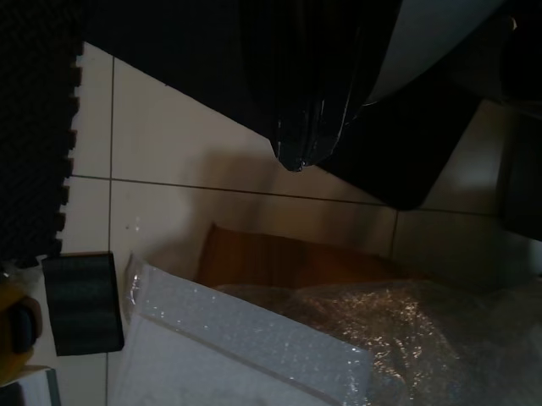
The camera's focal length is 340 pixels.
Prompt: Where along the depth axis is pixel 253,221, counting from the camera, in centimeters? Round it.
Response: It's roughly 64 cm from the lens.

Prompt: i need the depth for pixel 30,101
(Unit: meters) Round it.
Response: It's roughly 0.52 m from the lens.

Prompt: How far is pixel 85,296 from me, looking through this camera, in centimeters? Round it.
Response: It's roughly 63 cm from the lens.

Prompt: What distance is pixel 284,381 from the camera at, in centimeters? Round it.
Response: Somewhere near 27 cm.

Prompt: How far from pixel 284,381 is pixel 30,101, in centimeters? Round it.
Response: I get 56 cm.

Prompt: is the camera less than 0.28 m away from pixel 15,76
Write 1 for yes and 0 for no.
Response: 0

